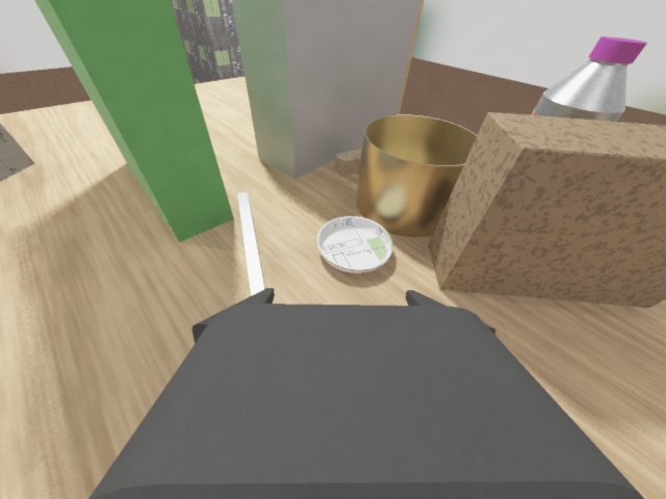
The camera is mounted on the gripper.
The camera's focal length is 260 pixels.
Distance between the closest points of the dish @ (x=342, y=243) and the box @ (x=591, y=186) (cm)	3.6 centimetres
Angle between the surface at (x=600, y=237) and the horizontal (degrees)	90 deg
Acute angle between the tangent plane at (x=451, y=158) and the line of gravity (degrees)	1 deg
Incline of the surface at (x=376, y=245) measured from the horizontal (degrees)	2 deg
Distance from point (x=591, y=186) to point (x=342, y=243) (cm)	15.8 centimetres
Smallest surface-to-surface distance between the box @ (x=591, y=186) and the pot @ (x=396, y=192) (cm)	1.1 centimetres
